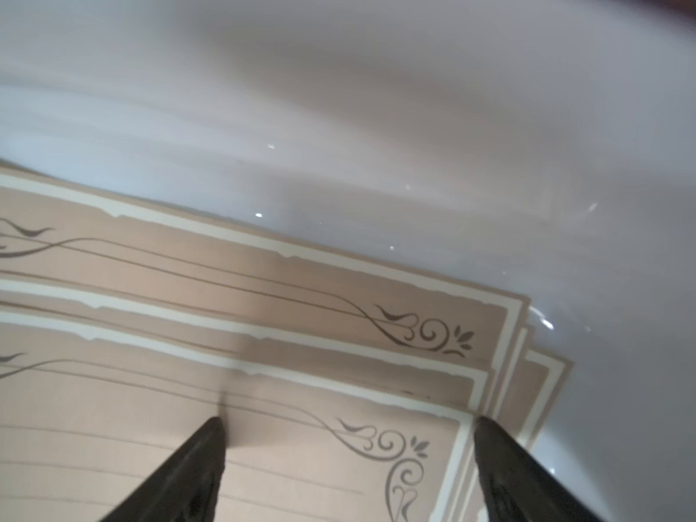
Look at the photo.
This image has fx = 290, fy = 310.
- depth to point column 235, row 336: 9cm.
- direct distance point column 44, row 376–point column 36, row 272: 3cm.
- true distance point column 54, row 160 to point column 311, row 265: 7cm.
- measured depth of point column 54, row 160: 8cm.
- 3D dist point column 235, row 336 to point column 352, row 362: 4cm.
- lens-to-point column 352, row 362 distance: 9cm.
